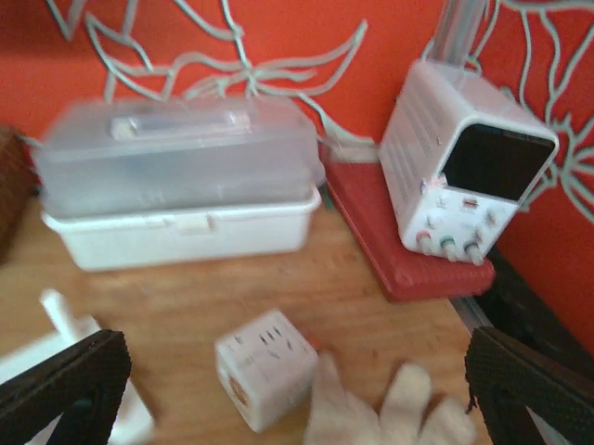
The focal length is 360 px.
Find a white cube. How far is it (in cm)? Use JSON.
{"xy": [266, 362], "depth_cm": 25.3}
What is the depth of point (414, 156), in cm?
37.6
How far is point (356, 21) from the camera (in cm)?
45.0
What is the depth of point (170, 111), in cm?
38.1
